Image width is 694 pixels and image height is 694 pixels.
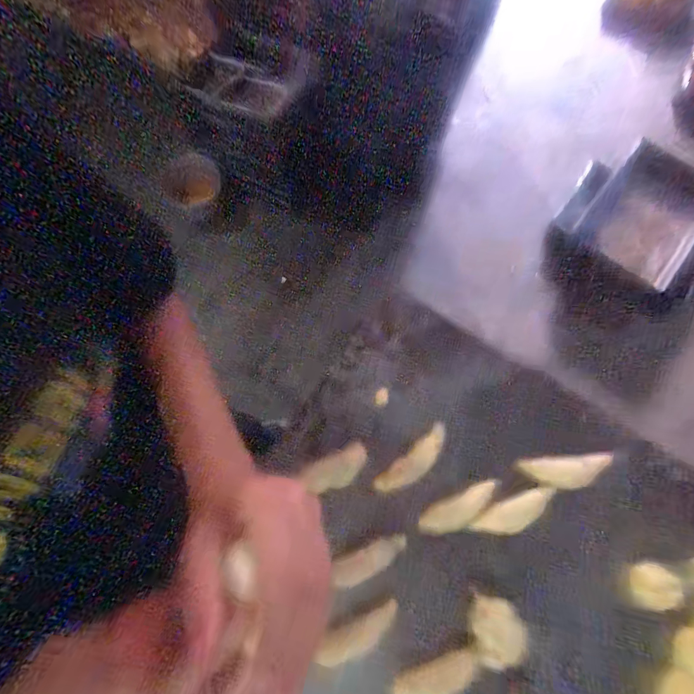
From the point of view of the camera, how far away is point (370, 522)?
378 millimetres

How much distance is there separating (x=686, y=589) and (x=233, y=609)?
447 mm

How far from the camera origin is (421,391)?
424 millimetres

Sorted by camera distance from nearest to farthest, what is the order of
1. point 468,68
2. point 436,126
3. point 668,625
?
point 468,68, point 436,126, point 668,625

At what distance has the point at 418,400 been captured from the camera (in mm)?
423

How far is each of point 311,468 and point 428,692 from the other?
240mm

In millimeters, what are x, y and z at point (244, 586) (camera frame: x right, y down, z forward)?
(-49, 115, 174)

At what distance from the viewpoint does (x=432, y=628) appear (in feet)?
1.213

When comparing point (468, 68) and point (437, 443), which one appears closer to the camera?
point (468, 68)

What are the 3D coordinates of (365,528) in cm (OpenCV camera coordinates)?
(1.9, 18.9, 37.6)

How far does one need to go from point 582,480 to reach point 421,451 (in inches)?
6.86

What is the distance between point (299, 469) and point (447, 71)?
356mm

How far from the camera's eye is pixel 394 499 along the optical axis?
0.384m

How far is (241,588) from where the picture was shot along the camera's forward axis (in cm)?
17.3

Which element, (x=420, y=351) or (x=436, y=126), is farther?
(x=420, y=351)

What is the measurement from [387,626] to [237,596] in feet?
0.911

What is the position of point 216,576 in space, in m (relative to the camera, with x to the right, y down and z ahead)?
(-0.064, 0.113, 0.177)

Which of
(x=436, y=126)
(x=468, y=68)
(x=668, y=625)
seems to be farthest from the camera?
(x=668, y=625)

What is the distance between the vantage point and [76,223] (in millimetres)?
328

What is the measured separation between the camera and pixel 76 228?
0.334 meters

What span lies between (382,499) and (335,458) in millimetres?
66

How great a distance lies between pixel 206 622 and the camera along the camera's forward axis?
16.5cm

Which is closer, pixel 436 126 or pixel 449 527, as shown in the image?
pixel 436 126
